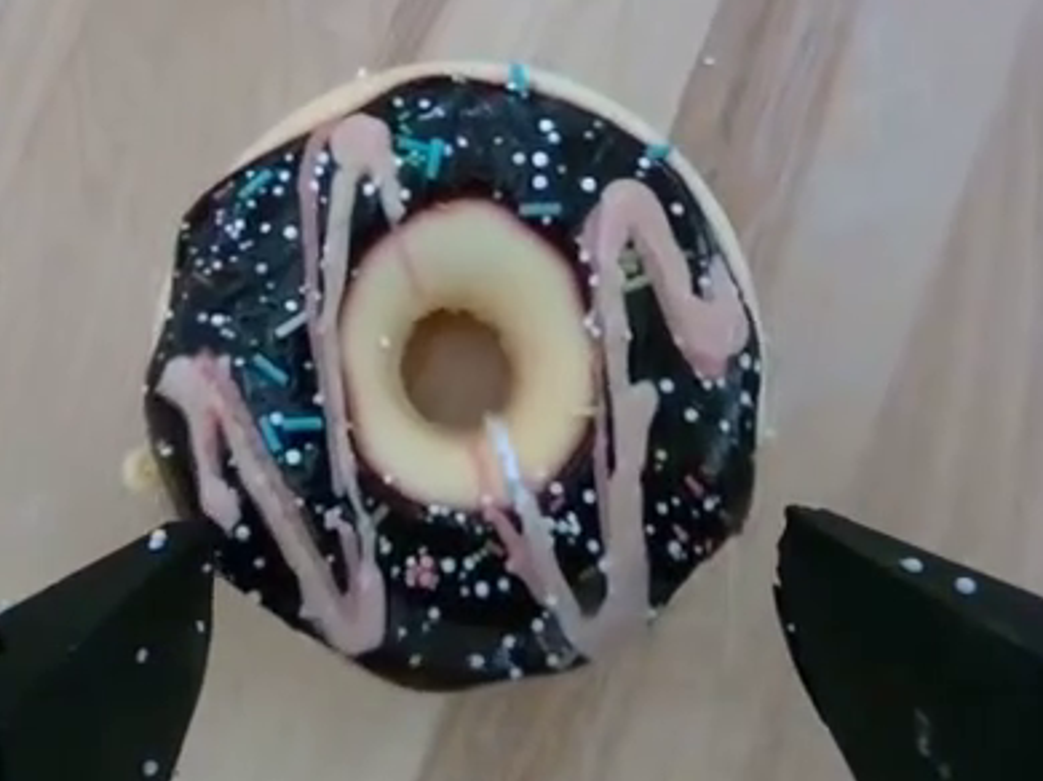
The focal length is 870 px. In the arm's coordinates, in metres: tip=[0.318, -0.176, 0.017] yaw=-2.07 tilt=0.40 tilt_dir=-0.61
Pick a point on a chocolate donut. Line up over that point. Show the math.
Chocolate donut: at (455, 375)
Spot straight below the gripper: (488, 535)
Gap right in the image ≈ -0.004 m
Gap up in the image ≈ 0.020 m
Image right, in the arm's axes = (cos(yaw), sin(yaw)) = (cos(-2.07), sin(-2.07)) = (-0.479, -0.878)
Image up, in the arm's axes = (-sin(yaw), cos(yaw)) = (0.878, -0.479)
Move = gap right × image right + gap up × image up = -0.004 × (-0.479, -0.878) + 0.020 × (0.878, -0.479) = (0.019, -0.006) m
Target = tip + move = (0.318, -0.176) + (0.019, -0.006) = (0.337, -0.182) m
Distance to move = √(0.019² + (-0.006)²) = 0.01992 m
Already lined up (within 0.02 m)? 0.01992 < 0.02, so yes
